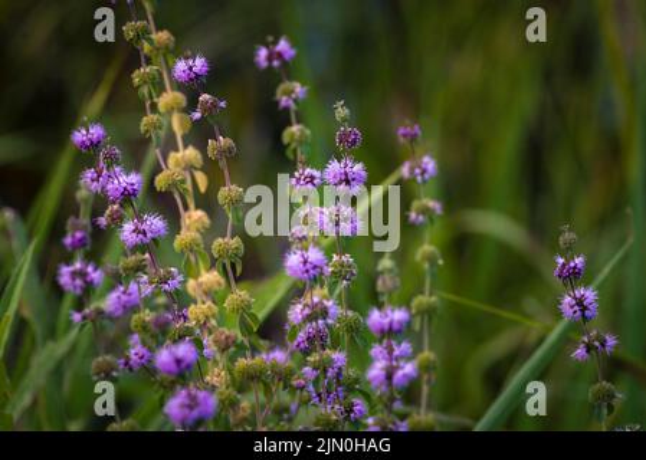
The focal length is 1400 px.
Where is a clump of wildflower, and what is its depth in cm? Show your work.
Location: (190, 407)
Endpoints: (164, 413), (215, 401)
Size in the image = sqrt((215 - 164)^2 + (413 - 401)^2) = 52 px
Physical size ≈ 1.8 cm
Depth = focal length * physical size / size in the image = 1400 * 1.8 / 52 = 48.5 cm
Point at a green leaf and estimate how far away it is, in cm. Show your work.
Location: (41, 373)
Endpoints: (10, 413), (74, 328)
Size in the image = sqrt((74 - 10)^2 + (413 - 328)^2) = 106 px
Physical size ≈ 5.0 cm
Depth = focal length * physical size / size in the image = 1400 * 5.0 / 106 = 66.0 cm
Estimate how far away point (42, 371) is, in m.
0.664
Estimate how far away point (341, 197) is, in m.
0.554
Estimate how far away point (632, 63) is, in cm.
87.1
